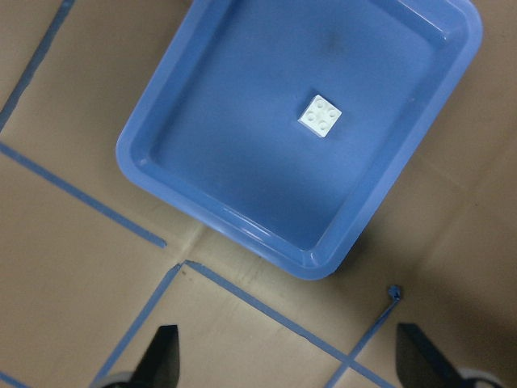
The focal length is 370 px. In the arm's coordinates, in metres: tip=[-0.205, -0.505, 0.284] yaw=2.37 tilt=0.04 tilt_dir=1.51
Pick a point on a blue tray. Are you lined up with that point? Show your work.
Blue tray: at (214, 141)
Spot straight below the gripper: (264, 211)
Error right in the image ≈ -0.057 m
Error up in the image ≈ 0.084 m
Image right, in the arm's axes = (cos(yaw), sin(yaw)) = (cos(2.37), sin(2.37)) = (-0.717, 0.697)
Image up, in the arm's axes = (-sin(yaw), cos(yaw)) = (-0.697, -0.717)
Move = error right × image right + error up × image up = -0.057 × (-0.717, 0.697) + 0.084 × (-0.697, -0.717) = (-0.018, -0.100) m
Target = tip + move = (-0.205, -0.505) + (-0.018, -0.100) = (-0.223, -0.605) m
Distance to move = √((-0.018)² + (-0.100)²) = 0.102 m
Lined up (within 0.02 m)? 0.102 ≥ 0.02, so no
